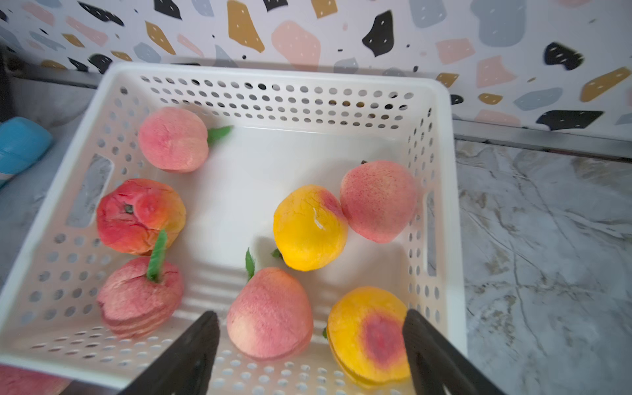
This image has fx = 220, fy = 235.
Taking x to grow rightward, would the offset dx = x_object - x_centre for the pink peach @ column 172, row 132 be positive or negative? negative
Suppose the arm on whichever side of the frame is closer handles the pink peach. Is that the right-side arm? no
